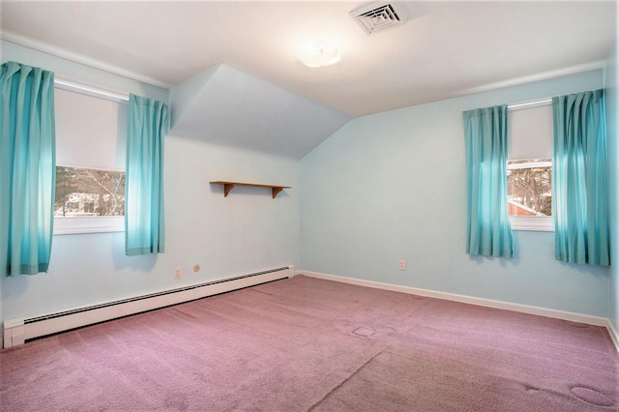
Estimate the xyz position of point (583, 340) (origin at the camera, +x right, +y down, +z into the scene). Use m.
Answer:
(2.30, 1.13, 2.59)

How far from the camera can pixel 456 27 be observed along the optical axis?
2.39 meters

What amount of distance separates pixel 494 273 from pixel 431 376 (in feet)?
6.62

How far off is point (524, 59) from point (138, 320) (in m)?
4.43

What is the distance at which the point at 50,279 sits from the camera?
2.73 metres

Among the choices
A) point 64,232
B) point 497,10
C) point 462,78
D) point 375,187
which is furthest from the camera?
point 375,187

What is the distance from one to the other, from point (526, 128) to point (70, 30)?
4359 millimetres

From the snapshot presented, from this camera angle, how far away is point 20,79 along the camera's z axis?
8.12 ft

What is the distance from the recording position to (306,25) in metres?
2.37

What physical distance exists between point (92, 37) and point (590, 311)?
512cm

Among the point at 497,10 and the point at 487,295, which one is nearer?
the point at 497,10

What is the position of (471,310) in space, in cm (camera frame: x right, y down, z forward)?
(176, 114, 337)

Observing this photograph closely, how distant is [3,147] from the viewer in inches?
93.7

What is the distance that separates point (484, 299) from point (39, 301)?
175 inches

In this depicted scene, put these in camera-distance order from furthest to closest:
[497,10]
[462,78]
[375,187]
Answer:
[375,187] → [462,78] → [497,10]

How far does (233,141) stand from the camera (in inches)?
164

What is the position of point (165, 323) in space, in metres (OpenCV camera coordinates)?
(-1.37, 1.12, 2.95)

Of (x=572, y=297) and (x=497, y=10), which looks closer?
(x=497, y=10)

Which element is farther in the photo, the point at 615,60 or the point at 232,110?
the point at 232,110

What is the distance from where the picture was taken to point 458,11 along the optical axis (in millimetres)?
2191

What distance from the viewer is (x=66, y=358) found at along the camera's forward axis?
2262 mm

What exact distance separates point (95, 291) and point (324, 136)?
140 inches

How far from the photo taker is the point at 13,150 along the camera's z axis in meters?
2.45
